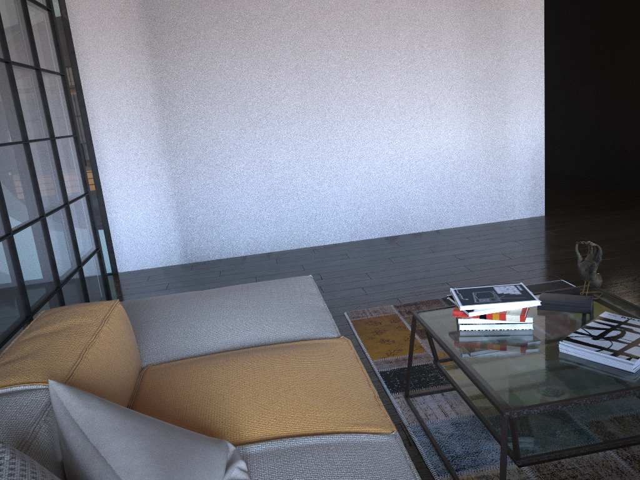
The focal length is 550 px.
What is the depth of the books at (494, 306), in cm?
199.1
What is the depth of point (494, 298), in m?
1.98
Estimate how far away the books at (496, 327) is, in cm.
200.9
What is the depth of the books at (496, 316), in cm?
197.6
